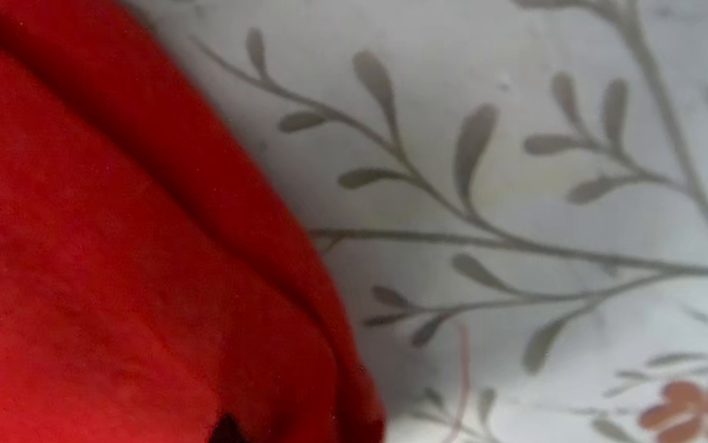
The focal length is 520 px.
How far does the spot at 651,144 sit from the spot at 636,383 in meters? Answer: 0.04 m
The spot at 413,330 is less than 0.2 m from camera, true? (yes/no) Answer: yes
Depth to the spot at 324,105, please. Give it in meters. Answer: 0.07 m
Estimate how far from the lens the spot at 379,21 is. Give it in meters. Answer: 0.06 m
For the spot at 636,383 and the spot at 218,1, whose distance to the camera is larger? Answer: the spot at 636,383
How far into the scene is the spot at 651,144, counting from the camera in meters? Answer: 0.07 m
